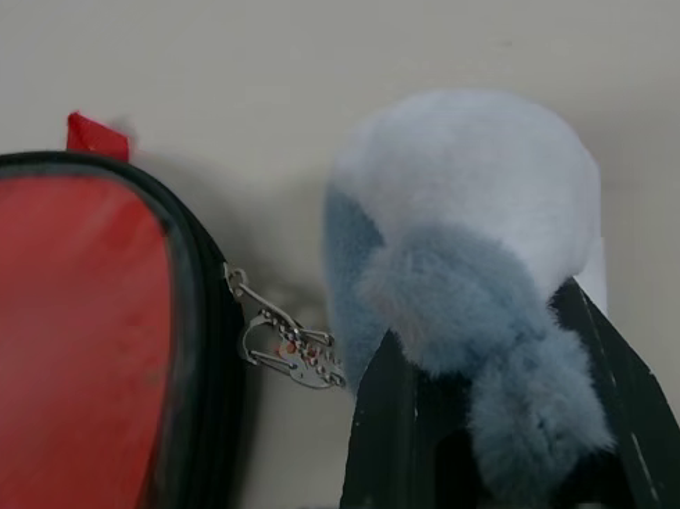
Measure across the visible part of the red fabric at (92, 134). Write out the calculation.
Actual span ≈ 2.1 cm
Edges: (68, 129), (128, 143)
Span in the image = sqrt((128 - 68)^2 + (143 - 129)^2) = 62 px
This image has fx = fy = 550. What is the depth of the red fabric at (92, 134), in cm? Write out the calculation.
Distance from the camera = focal length * actual span / span in the image = 550 * 2.1 / 62 = 18.6 cm
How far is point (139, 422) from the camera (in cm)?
13.1
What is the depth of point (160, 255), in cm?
14.7
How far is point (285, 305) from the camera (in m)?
0.157
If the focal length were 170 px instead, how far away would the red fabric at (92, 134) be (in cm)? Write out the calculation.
Distance from the camera = focal length * actual span / span in the image = 170 * 2.1 / 62 = 5.8 cm
